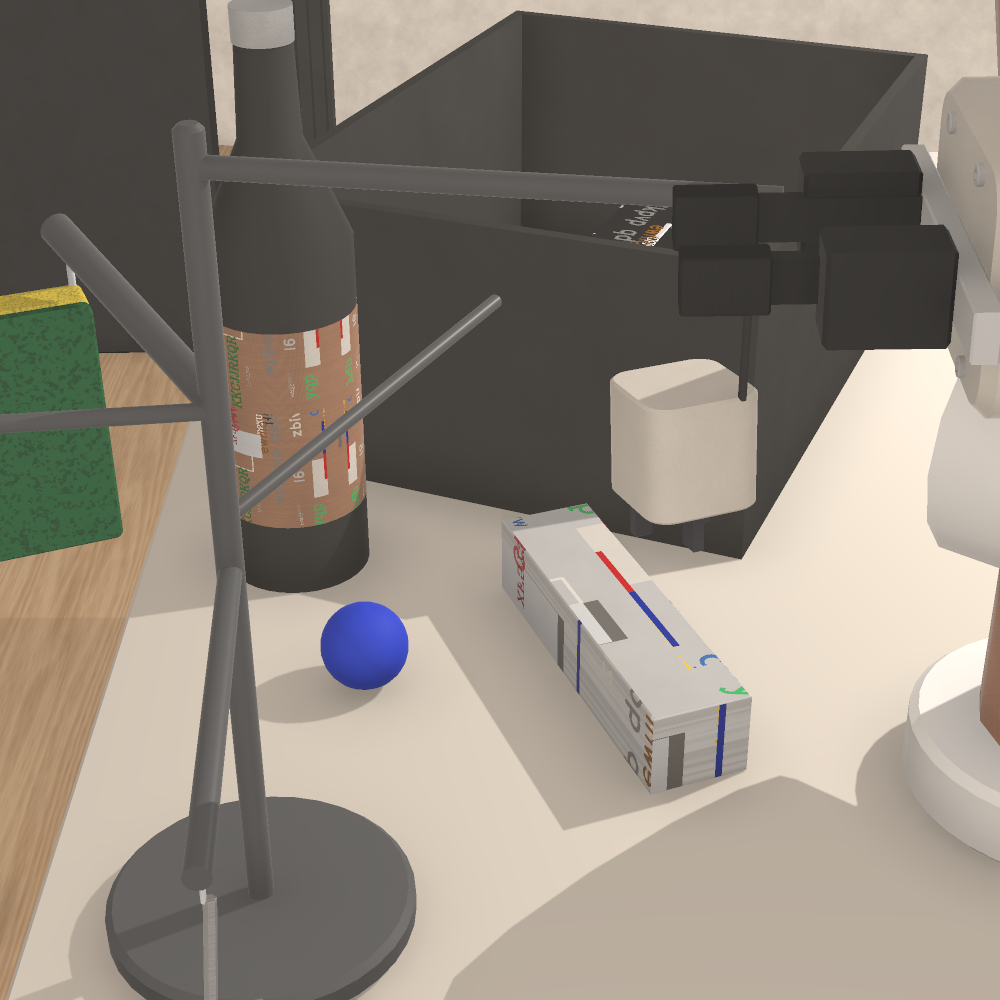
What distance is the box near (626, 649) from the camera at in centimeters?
83.5

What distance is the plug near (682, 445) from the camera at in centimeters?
57.4

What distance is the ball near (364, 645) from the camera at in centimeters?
85.4

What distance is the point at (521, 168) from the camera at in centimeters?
136.7

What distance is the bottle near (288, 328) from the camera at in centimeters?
88.0

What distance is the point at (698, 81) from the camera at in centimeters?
128.0

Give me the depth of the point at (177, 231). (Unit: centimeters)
306.4

